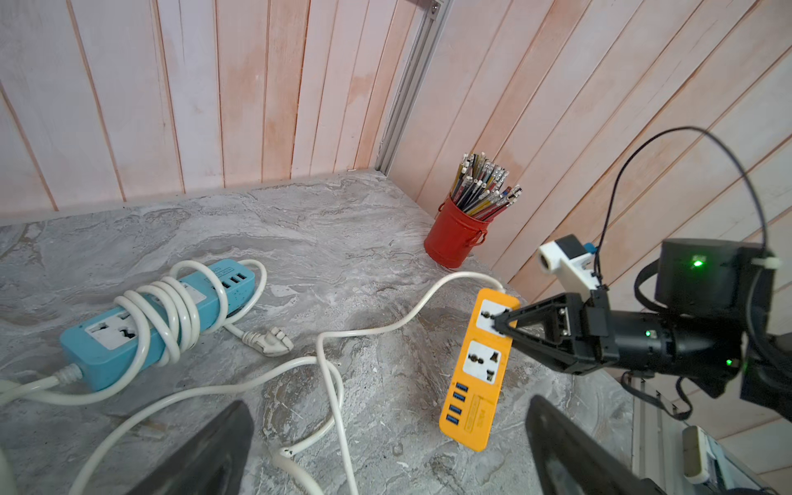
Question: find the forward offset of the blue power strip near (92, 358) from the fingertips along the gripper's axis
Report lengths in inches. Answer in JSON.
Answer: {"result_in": 3.6}

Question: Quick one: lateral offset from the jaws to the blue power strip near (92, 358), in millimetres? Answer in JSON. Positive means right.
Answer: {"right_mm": -224}

